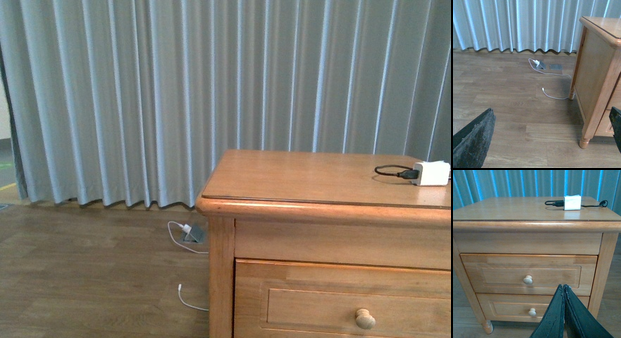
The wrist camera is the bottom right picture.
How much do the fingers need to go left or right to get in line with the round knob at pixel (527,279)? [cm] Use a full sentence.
Centering the tool tip on the round knob at pixel (527,279) calls for a sideways translation of 6.6 cm left.

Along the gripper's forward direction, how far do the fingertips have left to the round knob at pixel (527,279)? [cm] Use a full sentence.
Ignoring sideways offset, the round knob at pixel (527,279) is ahead of the fingertips along the gripper's pointing direction by 22.9 cm.

